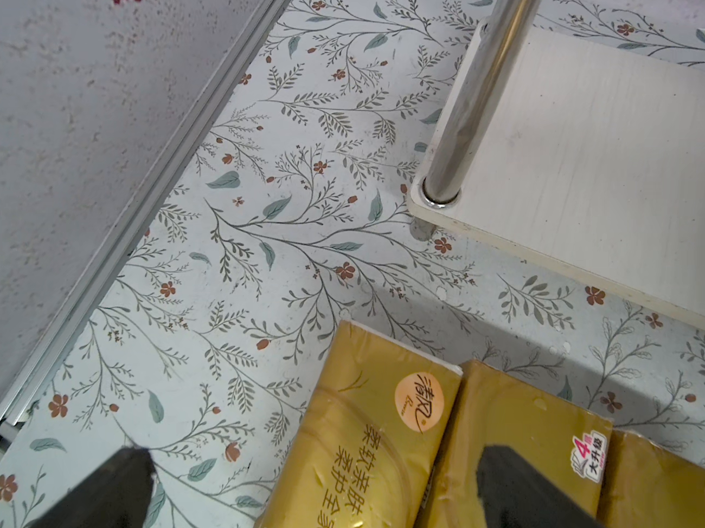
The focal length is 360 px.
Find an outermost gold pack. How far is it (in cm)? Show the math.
Position in the image: (333, 526)
Endpoints: (289, 452), (421, 500)
Apparent size = √((421 − 289)² + (500 − 452)²) = 140 px
Actual size ≈ 7.8 cm
Distance = focal length × actual size / apparent size = 360 × 7.8 / 140 = 20.1 cm
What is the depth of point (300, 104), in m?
0.390
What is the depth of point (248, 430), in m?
0.288
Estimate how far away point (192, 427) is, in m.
0.291
